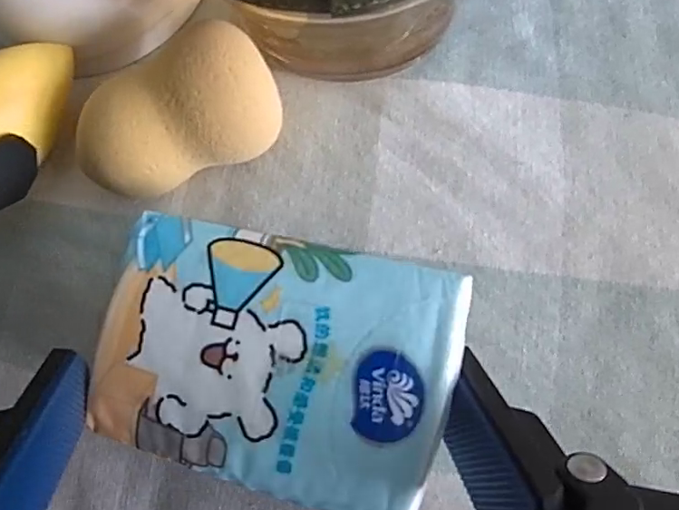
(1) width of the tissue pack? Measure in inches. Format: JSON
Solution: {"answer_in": 2.0}
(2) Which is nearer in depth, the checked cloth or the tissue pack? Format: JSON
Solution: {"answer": "tissue pack"}
